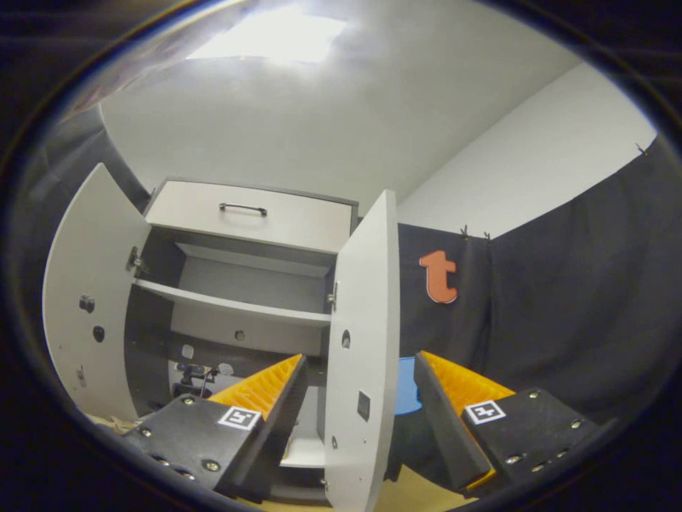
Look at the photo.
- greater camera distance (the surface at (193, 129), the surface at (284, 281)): surface at (193, 129)
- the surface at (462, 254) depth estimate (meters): 0.97
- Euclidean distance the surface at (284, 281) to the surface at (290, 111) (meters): 1.54
